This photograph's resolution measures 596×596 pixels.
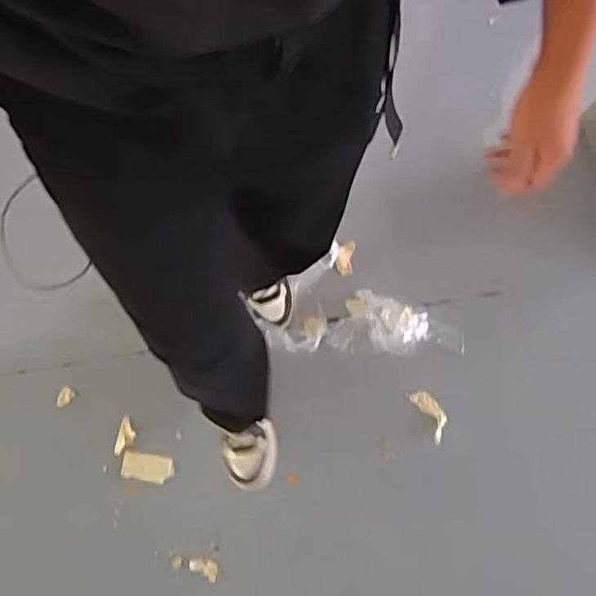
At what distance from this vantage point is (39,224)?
990 millimetres

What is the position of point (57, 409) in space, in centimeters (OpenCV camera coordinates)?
(-54.3, 25.2, 131.1)

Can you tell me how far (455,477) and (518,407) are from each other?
0.21 m

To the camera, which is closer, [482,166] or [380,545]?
[380,545]

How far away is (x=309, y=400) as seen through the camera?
1412 millimetres

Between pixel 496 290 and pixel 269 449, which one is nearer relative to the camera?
pixel 269 449

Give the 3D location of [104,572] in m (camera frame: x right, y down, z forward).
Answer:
(-0.415, 0.591, 1.248)

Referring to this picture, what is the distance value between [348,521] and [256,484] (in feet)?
0.93

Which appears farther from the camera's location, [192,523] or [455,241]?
[455,241]

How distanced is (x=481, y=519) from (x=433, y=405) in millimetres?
260

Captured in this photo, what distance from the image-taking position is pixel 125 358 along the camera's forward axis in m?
1.35

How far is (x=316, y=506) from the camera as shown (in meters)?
1.34

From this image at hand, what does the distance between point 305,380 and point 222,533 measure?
39.5cm

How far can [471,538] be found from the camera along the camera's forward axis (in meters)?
1.24

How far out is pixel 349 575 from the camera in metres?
1.30

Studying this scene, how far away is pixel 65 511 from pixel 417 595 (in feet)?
2.59

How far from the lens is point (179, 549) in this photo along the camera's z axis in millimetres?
1260

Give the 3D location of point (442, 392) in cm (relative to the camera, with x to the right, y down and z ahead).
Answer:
(33.9, 22.2, 136.4)

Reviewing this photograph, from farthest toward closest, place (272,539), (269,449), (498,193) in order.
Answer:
(498,193), (272,539), (269,449)

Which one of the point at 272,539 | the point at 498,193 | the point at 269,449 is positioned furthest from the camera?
the point at 498,193

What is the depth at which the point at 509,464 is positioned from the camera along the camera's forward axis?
4.102 feet

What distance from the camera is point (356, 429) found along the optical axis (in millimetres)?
1386

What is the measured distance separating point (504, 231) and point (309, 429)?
26.89 inches
